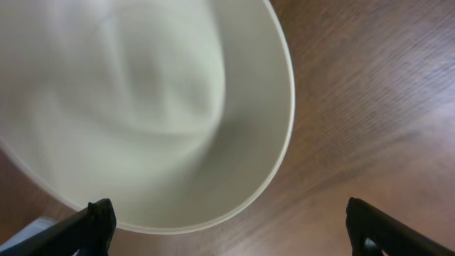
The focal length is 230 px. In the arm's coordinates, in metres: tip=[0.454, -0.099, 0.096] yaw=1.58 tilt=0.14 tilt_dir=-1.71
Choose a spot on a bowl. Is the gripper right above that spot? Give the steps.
Bowl: at (147, 85)
Going straight down, the gripper lands at: (242, 124)
Gap right in the picture ~ -0.073 m
Gap up in the picture ~ 0.030 m
Picture right, in the arm's axes = (cos(yaw), sin(yaw)) = (cos(1.58), sin(1.58)) = (-0.009, 1.000)
Picture up, in the arm's axes = (-sin(yaw), cos(yaw)) = (-1.000, -0.009)
Move = gap right * picture right + gap up * picture up = -0.073 * (-0.009, 1.000) + 0.030 * (-1.000, -0.009) = (-0.029, -0.073) m
New position = tip + move = (0.454, -0.099) + (-0.029, -0.073) = (0.425, -0.172) m
Distance to move = sqrt((-0.029)**2 + (-0.073)**2) = 0.079 m
Lined up (within 0.02 m)? 0.079 >= 0.02, so no
